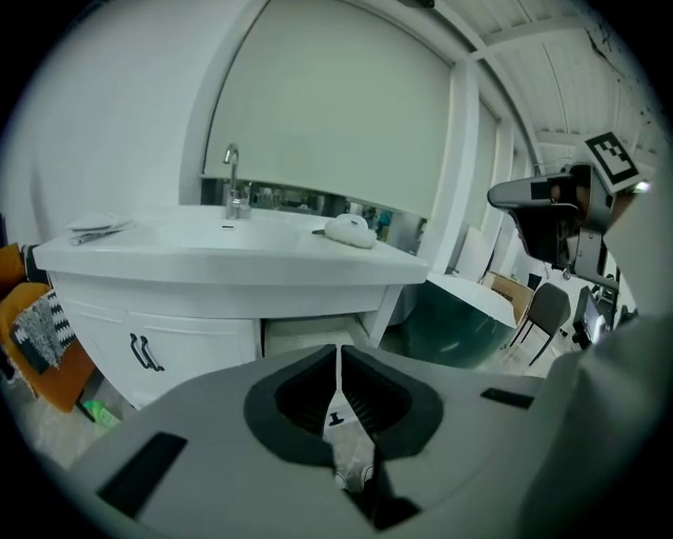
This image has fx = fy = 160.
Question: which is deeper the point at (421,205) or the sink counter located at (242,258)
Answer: The point at (421,205)

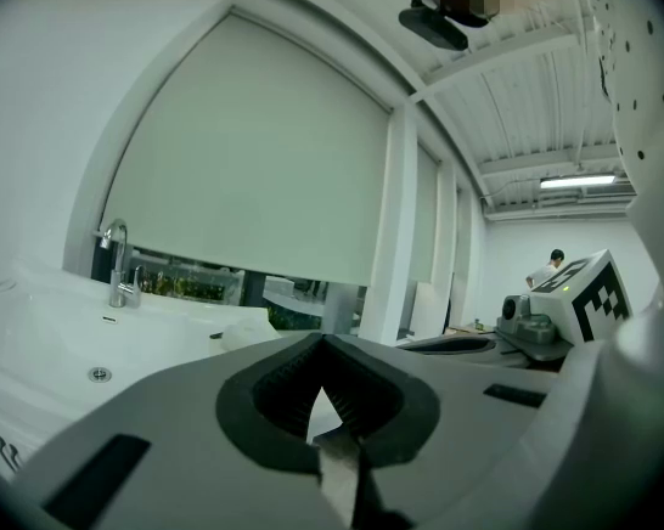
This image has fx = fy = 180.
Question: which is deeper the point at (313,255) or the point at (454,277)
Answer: The point at (454,277)

